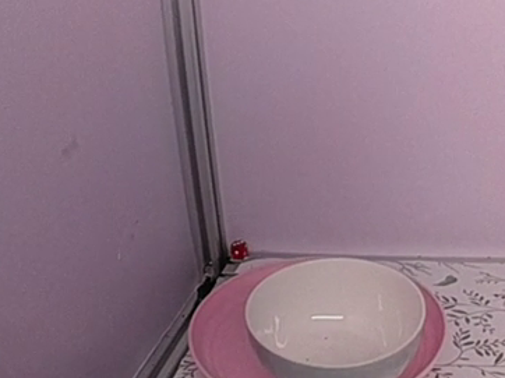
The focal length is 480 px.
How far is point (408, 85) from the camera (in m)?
0.442
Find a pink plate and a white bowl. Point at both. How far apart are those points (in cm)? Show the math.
Pink plate: pixel (223, 354), depth ≈ 33.5 cm
White bowl: pixel (335, 325), depth ≈ 33.3 cm
Offset in the image plane ≈ 8.4 cm
Depth offset = 33.5 - 33.3 = 0.2 cm
Total distance = sqrt(offset in the image plane^2 + depth offset^2) = sqrt(8.4^2 + 0.2^2) = 8.4 cm
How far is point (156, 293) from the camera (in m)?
0.451
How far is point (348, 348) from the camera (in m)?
0.323
